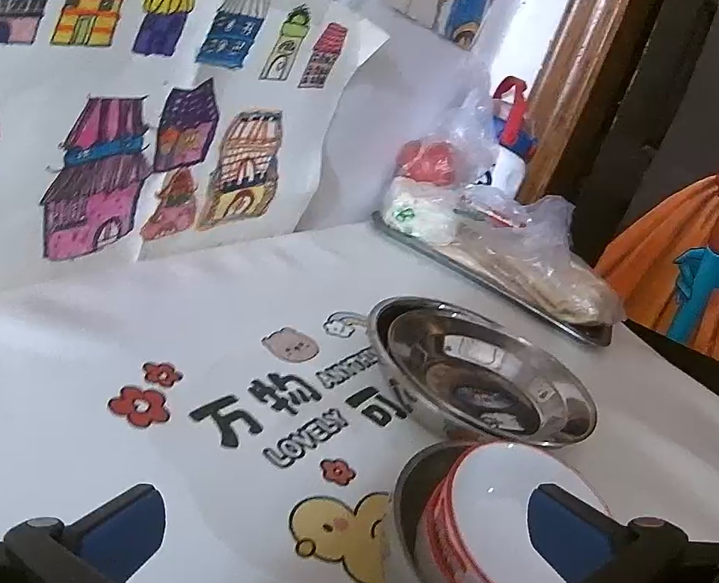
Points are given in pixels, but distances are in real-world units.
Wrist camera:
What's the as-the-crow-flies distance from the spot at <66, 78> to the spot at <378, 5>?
~11.9 in
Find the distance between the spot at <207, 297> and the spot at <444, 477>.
~9.1 in
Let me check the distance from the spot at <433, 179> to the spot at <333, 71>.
~8.2 in
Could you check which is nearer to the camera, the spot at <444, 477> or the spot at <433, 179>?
The spot at <444, 477>
